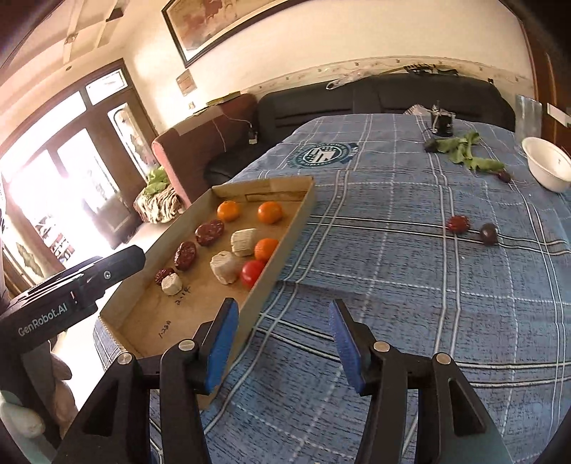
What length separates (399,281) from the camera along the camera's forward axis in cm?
18.2

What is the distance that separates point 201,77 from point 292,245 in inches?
98.64

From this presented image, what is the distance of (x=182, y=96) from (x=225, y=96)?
1.178m

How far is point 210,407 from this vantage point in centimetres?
14.4

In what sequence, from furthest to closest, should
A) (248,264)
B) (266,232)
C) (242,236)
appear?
1. (266,232)
2. (242,236)
3. (248,264)

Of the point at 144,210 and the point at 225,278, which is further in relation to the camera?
the point at 144,210

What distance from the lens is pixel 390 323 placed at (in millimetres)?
158

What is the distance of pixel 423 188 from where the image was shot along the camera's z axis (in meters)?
0.242

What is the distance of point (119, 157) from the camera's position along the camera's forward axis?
231.3cm

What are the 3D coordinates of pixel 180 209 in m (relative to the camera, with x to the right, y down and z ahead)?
(-0.849, -0.310, 1.676)

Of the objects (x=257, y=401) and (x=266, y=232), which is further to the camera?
(x=266, y=232)

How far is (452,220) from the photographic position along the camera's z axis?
7.56 inches

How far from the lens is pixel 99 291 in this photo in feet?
0.300

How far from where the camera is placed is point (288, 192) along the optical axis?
0.320 meters

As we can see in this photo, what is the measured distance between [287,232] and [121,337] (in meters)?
0.244

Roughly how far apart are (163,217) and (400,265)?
86.14 inches

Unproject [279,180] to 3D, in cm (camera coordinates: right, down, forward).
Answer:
(-0.4, -9.9, 31.6)
